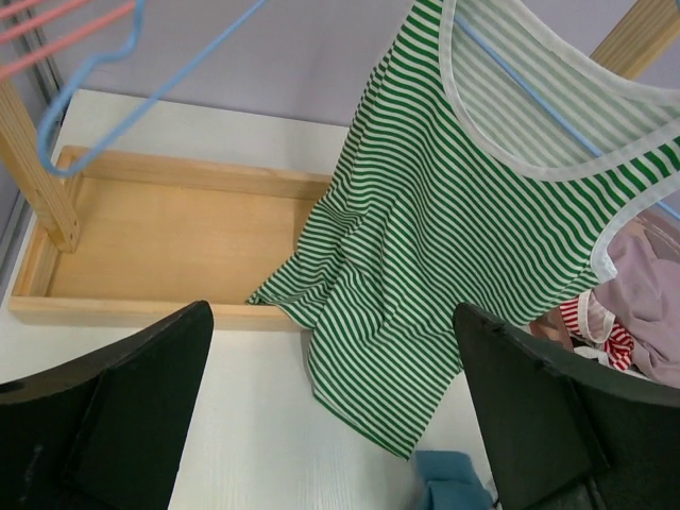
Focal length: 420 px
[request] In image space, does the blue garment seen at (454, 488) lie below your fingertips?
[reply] yes
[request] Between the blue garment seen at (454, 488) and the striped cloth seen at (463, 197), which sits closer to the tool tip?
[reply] striped cloth
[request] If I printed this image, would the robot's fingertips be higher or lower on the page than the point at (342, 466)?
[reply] higher
